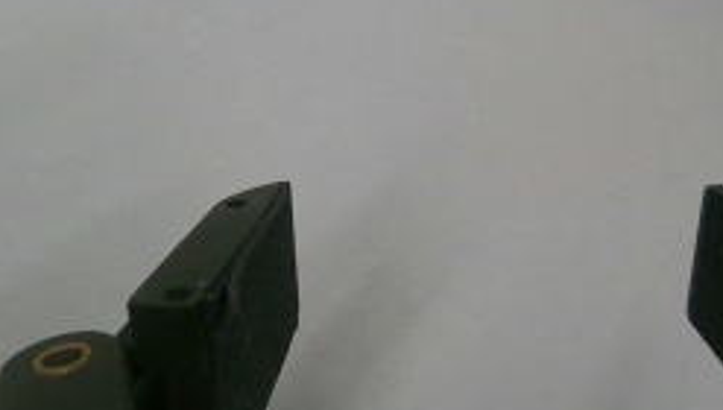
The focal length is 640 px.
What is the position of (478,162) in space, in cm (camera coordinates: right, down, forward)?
(3.5, -1.2, 18.3)

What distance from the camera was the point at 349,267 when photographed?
0.159 meters

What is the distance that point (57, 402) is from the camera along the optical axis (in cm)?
6.4

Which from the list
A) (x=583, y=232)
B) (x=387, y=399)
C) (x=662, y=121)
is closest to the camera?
(x=387, y=399)

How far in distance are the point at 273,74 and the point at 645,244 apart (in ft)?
0.393

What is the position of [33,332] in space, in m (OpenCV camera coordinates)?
(-0.067, 0.026, 0.137)

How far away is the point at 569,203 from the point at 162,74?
0.390 ft

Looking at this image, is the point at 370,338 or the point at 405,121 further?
the point at 405,121

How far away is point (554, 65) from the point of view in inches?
8.25

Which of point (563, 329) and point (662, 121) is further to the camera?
point (662, 121)

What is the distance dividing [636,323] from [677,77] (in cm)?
10.3

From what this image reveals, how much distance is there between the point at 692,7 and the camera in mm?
244

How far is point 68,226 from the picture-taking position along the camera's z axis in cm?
14.9

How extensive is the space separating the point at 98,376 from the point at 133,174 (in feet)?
0.321

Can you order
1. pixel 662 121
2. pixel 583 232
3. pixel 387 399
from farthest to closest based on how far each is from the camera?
pixel 662 121 → pixel 583 232 → pixel 387 399

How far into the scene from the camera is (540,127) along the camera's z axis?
19.5cm

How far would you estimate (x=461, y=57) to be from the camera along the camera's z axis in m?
0.201

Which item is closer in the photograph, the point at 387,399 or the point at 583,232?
the point at 387,399

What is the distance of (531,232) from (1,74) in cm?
14.0

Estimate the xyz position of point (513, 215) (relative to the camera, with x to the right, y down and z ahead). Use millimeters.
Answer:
(44, 3, 178)

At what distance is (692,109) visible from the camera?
0.216 metres

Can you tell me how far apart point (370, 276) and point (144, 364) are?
9.1 centimetres

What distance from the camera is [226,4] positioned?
0.190 metres
